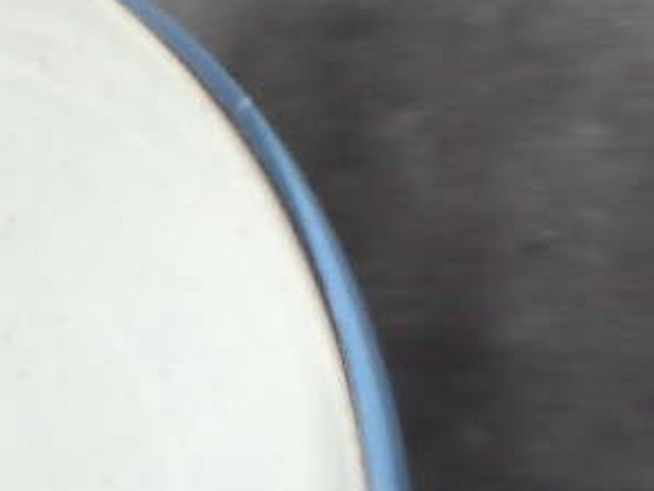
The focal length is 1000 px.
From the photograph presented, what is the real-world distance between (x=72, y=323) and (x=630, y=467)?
0.114 m

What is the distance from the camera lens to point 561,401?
20.9 centimetres

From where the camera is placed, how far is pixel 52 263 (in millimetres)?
158

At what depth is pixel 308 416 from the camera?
13.1 centimetres

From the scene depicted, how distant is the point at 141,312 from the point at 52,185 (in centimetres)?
2.6

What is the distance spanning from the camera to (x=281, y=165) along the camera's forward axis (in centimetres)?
12.0

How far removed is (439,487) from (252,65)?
13.1 cm

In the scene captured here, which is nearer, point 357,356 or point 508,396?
point 357,356

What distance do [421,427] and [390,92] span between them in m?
0.087

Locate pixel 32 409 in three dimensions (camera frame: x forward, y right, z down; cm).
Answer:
(15.6, -4.5, 2.6)

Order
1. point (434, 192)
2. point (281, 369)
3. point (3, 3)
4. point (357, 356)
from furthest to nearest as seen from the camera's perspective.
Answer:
point (434, 192)
point (3, 3)
point (281, 369)
point (357, 356)

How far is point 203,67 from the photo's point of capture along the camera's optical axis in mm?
126

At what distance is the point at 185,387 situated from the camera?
144 mm

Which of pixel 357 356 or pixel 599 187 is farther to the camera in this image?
pixel 599 187

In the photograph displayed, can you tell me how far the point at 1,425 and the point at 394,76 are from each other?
14.0 centimetres

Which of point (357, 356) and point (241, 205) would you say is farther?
point (241, 205)

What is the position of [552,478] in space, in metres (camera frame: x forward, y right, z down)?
(0.204, 0.047, 0.049)

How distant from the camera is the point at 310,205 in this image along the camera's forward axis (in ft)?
0.390

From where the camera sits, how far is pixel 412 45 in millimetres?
259

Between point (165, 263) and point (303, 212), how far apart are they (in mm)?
36

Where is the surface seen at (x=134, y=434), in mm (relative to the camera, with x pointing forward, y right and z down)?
(148, -28, 28)

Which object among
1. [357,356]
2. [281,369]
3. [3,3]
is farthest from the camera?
[3,3]

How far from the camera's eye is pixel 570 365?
0.211m
